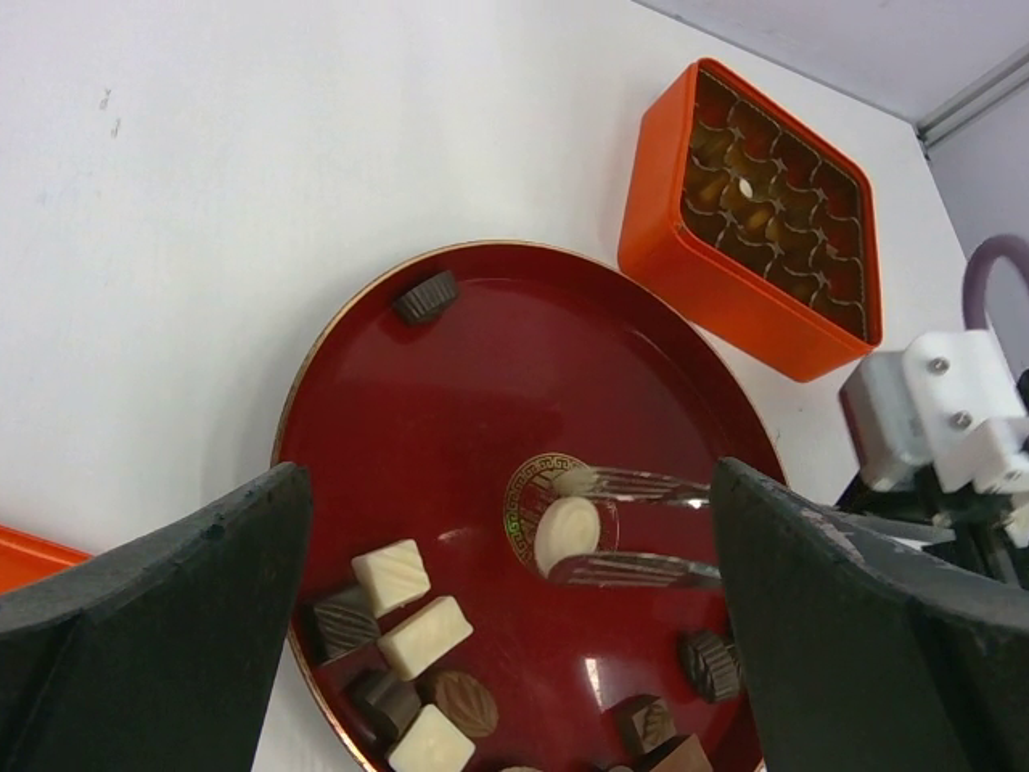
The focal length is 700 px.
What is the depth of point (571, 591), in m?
0.342
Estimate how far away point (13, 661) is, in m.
0.061
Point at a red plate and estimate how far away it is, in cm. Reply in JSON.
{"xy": [560, 369], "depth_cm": 39.5}
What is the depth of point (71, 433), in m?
0.267
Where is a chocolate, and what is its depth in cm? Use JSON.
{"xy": [457, 692], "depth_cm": 28.2}
